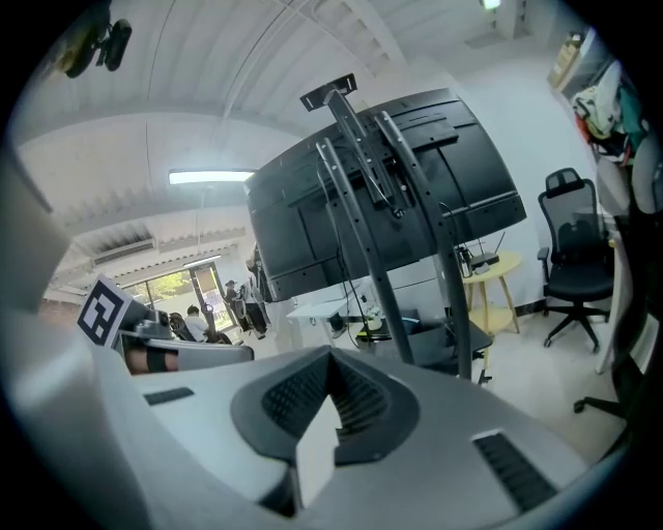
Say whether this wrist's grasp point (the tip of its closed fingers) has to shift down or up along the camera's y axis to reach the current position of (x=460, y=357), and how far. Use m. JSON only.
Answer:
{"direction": "down", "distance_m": 0.279}

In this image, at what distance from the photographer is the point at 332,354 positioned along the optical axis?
98 millimetres

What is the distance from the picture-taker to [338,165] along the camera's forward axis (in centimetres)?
44.7

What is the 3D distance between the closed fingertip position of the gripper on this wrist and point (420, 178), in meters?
0.477

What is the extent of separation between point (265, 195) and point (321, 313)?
886 mm

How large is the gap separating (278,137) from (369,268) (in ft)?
7.413

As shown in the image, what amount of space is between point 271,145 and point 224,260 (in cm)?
432.2

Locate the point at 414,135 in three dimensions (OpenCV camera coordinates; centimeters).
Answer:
(28.0, -42.8, 40.3)

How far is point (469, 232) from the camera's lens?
0.440m

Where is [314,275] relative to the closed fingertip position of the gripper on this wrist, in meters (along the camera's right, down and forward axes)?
(-0.062, 0.002, 0.516)

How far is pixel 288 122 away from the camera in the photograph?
156.1 cm

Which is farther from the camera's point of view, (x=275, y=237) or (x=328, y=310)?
(x=328, y=310)

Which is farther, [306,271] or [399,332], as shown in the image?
[306,271]

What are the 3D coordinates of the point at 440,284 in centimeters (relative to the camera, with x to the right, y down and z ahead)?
(90.8, 18.3, 114.2)

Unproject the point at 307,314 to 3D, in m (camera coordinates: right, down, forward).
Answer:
(-0.205, 0.437, 1.265)

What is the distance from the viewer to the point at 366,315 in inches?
46.51

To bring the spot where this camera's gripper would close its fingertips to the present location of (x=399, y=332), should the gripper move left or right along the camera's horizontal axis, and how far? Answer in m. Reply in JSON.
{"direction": "right", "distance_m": 0.220}

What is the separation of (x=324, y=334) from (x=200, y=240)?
400.0 centimetres

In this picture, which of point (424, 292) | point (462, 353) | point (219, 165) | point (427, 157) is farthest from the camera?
point (219, 165)

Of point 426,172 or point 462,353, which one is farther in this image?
point 426,172

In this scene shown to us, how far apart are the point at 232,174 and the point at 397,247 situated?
200.9 cm

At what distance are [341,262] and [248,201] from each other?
61.0 cm

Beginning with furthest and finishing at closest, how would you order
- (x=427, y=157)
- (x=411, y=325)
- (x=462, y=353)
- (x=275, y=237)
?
(x=411, y=325) → (x=275, y=237) → (x=427, y=157) → (x=462, y=353)

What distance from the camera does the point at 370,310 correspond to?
1165 millimetres

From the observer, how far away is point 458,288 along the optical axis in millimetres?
381

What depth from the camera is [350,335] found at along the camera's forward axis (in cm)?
209.3

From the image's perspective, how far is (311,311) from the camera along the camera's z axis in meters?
1.299
